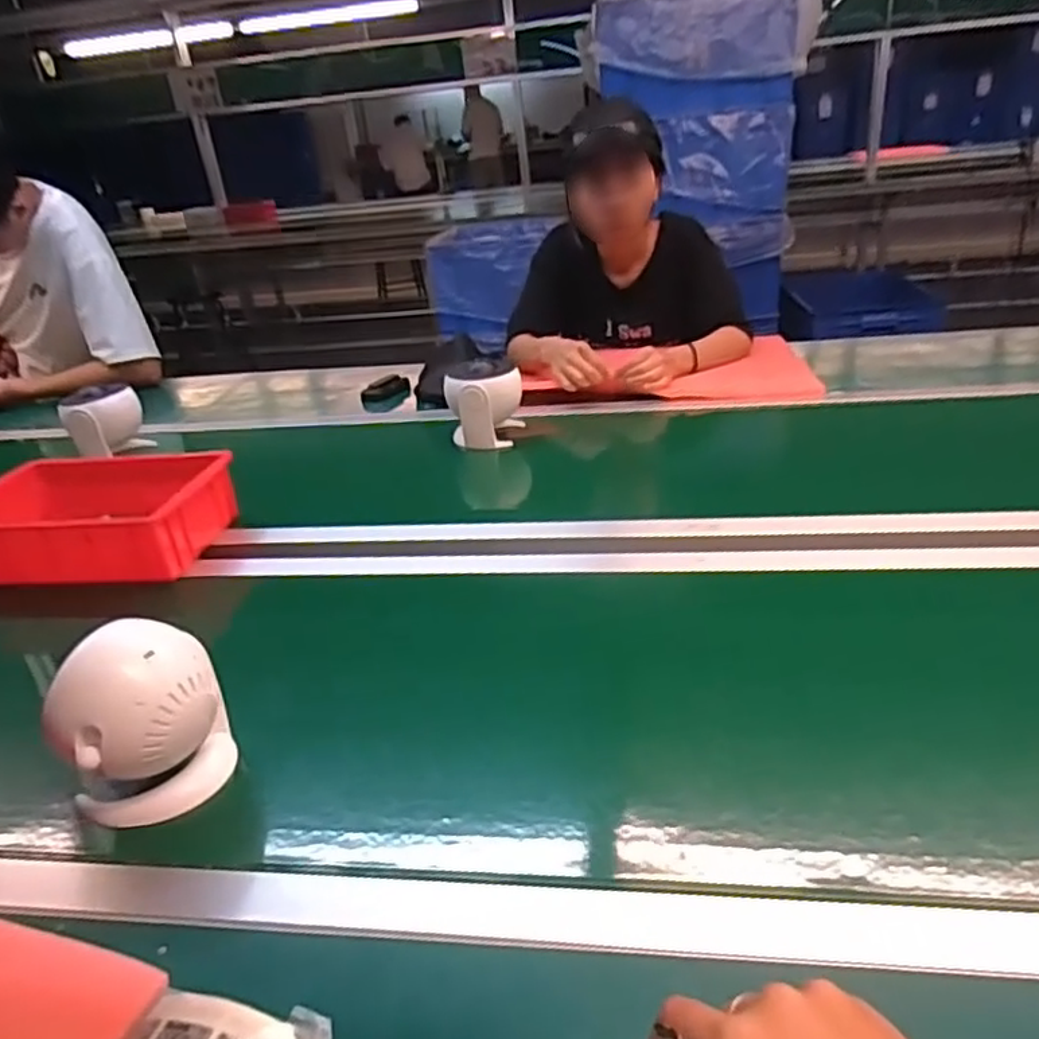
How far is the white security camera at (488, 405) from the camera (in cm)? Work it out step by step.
Endpoints: (483, 360), (483, 451)
Physical size: about 14.2 cm
Size in pixels = 451 - 360 = 91 px
Focal length: about 790 px
Depth = focal length * physical size / size in pixels = 790 * 14.2 / 91 = 123.3 cm
